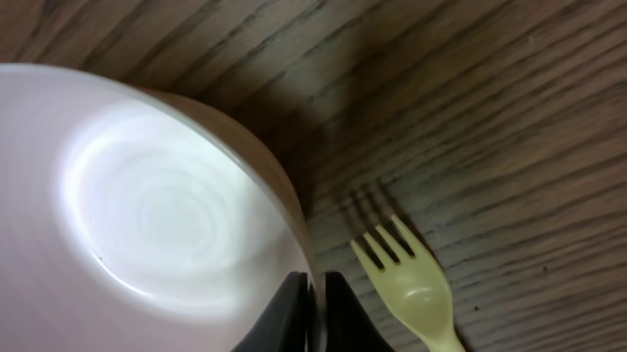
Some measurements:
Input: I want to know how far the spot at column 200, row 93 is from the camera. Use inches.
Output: 4.1 in.
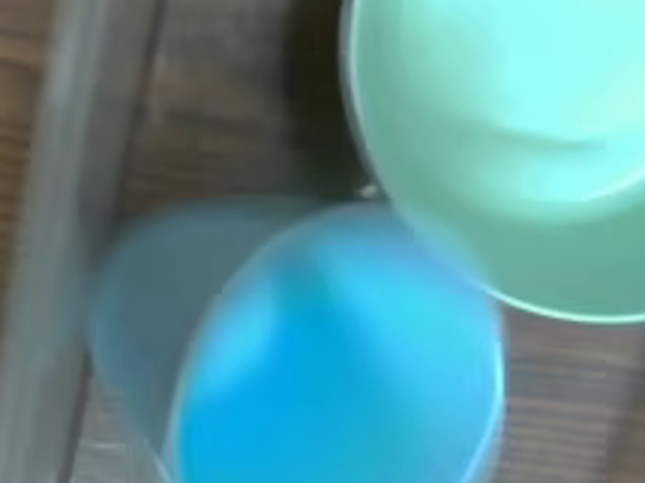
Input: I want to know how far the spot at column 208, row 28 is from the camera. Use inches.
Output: 10.2 in.
